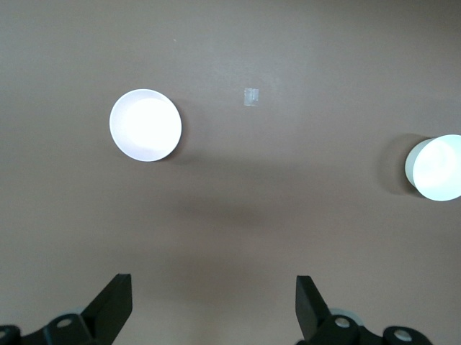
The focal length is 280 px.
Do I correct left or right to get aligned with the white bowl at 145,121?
left
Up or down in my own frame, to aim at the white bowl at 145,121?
up
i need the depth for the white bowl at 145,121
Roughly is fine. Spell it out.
five hundred one millimetres
